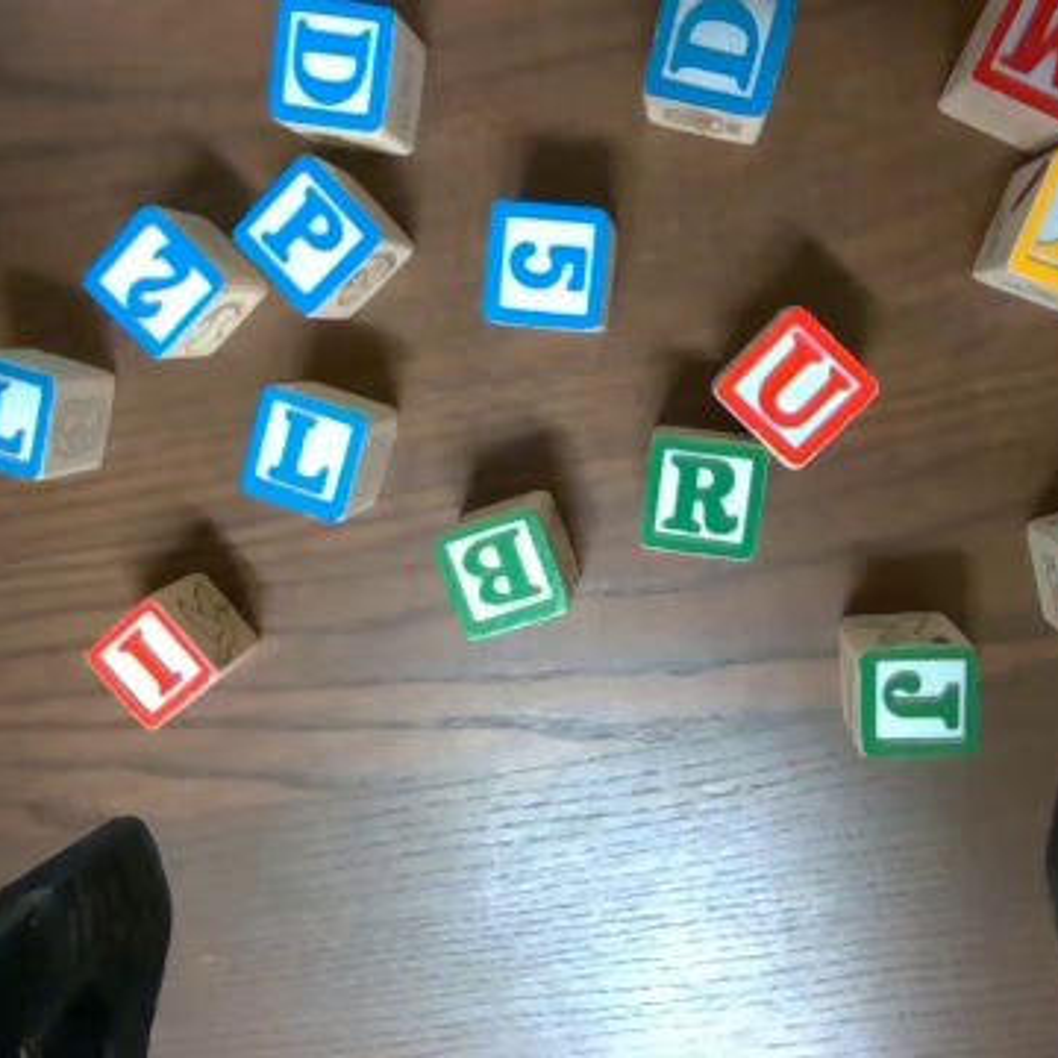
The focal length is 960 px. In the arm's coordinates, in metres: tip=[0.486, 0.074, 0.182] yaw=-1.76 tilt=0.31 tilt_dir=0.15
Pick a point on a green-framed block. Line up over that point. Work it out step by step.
Green-framed block: at (706, 498)
Spot straight below the gripper: (646, 556)
Offset right in the picture ≈ 0.015 m
Offset up in the picture ≈ 0.021 m
Picture right, in the arm's axes = (cos(yaw), sin(yaw)) = (cos(-1.76), sin(-1.76)) = (-0.188, -0.982)
Picture up, in the arm's axes = (-sin(yaw), cos(yaw)) = (0.982, -0.188)
Move = offset right × picture right + offset up × picture up = 0.015 × (-0.188, -0.982) + 0.021 × (0.982, -0.188) = (0.018, -0.019) m
Goal = tip + move = (0.486, 0.074) + (0.018, -0.019) = (0.504, 0.055) m
Length of the move = √(0.018² + (-0.019)²) = 0.026 m
Already lined up (within 0.02 m)? 0.026 ≥ 0.02, so no
